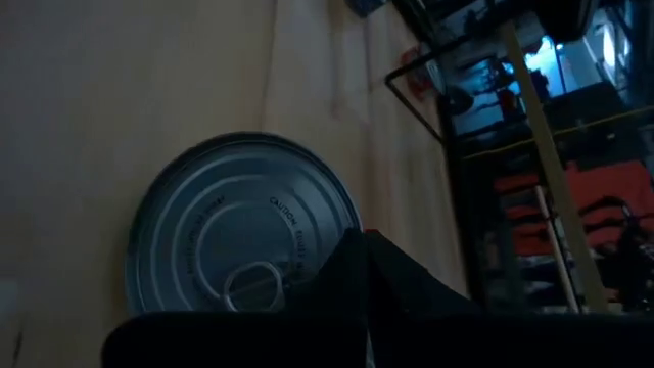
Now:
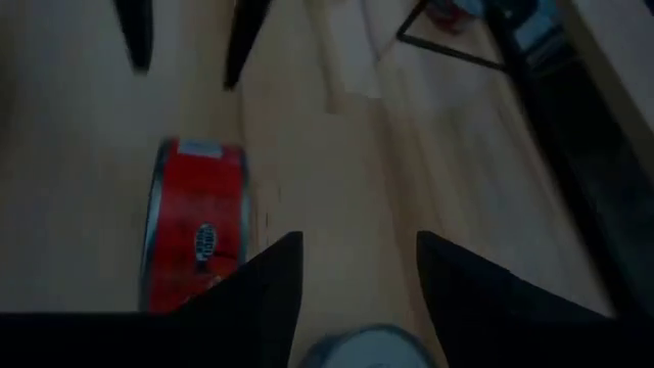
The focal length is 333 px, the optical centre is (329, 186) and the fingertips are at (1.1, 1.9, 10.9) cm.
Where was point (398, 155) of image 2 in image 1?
[374, 176]
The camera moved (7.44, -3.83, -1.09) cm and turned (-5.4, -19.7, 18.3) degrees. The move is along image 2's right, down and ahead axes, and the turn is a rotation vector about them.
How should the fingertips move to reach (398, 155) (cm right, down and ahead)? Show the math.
Match in image 1: (374, 176)
Lens distortion: small
Corrected for the turn = (374, 176) rotated by (5.4, 19.7, -18.3) degrees = (489, 107)
Shift in x = 489 − 398 = 91 px
Pixels from centre = 489 − 329 = 160 px
Depth = (focal length × move right − pixels from centre × move ahead) ÷ shift = (333 × 7.44 − 160 × (-1.09)) ÷ 91 = (2477.52 − (-174.4)) ÷ 91 = 2651.92 ÷ 91 = 29.1 cm
Right of the camera = (x − centre x) × depth ÷ focal length = (398 − 329) × 29.1 ÷ 333 = 6.0 cm
Down from the camera = (y − centre y) × depth ÷ focal length = (155 − 186) × 29.1 ÷ 333 = -2.7 cm
Offset = (right, down, depth) − fingertips = (6.0, -2.7, 29.1) − (1.1, 1.9, 10.9) = (4.9, -4.6, 18.2) cm
If I closed now, would that point be between the fingertips? no
